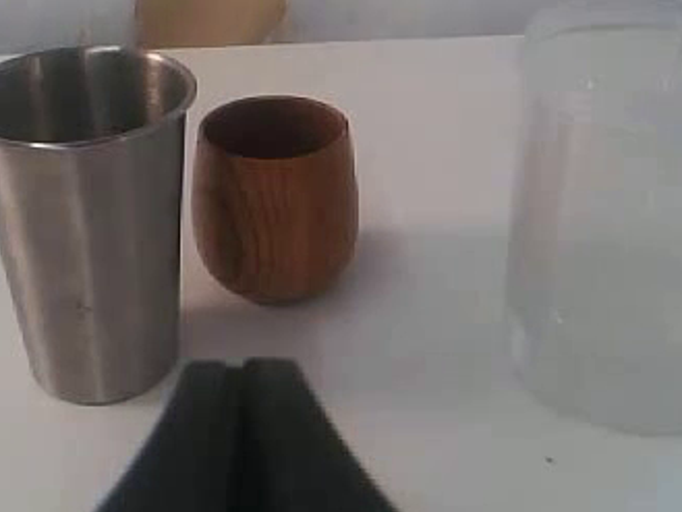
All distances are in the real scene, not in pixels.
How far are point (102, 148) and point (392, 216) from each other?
0.239m

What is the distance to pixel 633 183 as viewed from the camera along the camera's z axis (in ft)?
1.125

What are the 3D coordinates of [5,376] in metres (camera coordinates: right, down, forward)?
(-0.139, 0.050, 0.419)

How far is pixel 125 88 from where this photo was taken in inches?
15.53

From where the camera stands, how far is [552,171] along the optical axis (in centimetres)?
36.5

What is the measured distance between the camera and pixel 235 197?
1.417 feet

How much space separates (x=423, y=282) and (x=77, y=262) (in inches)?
7.39

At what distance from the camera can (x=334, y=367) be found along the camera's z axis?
1.426ft

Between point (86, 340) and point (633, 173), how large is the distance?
20.3 cm

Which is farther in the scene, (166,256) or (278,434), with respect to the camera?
(166,256)

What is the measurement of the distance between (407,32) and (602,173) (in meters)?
0.442

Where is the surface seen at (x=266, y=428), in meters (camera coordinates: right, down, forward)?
(-0.007, 0.016, 0.100)

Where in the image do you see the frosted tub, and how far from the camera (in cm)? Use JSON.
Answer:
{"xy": [649, 212], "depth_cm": 34.8}

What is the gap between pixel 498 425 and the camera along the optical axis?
1.344 ft

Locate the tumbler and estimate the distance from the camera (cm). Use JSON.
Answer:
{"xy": [81, 224], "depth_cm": 34.3}

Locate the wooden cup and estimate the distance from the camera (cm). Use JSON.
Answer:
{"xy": [274, 195], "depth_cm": 42.8}

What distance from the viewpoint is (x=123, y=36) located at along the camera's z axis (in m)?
0.731

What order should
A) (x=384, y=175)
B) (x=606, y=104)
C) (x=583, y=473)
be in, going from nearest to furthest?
(x=606, y=104), (x=583, y=473), (x=384, y=175)

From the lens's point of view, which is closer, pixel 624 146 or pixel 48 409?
pixel 624 146

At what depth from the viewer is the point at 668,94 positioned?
13.40 inches
